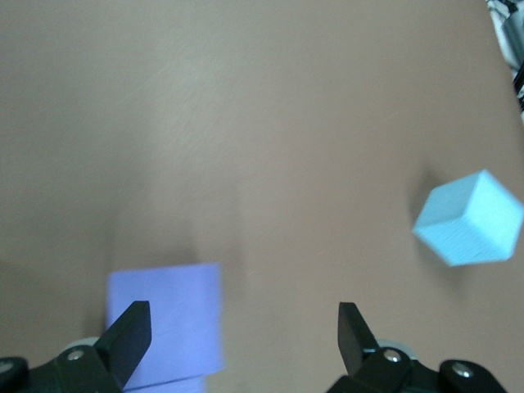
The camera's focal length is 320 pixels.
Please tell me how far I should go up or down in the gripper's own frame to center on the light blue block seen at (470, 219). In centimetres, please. 3.6 centimetres up.
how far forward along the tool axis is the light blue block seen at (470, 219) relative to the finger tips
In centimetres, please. 11.5 centimetres.
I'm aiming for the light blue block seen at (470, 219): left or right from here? Right.
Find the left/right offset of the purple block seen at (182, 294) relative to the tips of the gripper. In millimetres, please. 35 millimetres left.
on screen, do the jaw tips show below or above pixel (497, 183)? Below.
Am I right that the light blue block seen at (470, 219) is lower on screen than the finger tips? No.
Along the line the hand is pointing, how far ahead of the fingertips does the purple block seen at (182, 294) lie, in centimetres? 1.3 centimetres.
